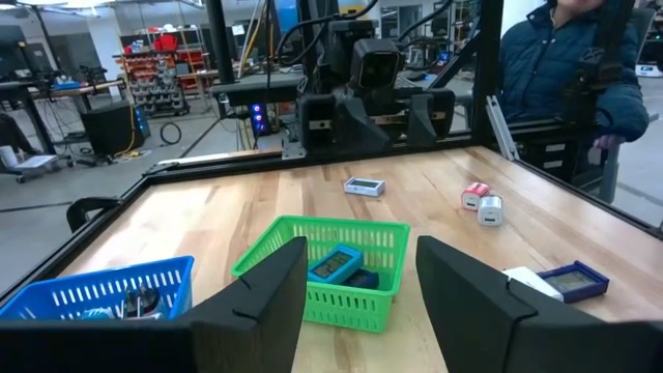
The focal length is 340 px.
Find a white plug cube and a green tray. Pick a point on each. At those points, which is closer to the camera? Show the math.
White plug cube: at (491, 210), depth ~ 43.0 cm
Green tray: at (342, 306), depth ~ 28.1 cm
Compare the depths: 28.1 < 43.0
Closer: green tray
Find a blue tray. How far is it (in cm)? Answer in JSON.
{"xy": [54, 299], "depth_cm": 31.4}
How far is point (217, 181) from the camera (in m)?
0.676
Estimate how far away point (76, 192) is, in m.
3.091
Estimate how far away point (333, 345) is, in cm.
28.6
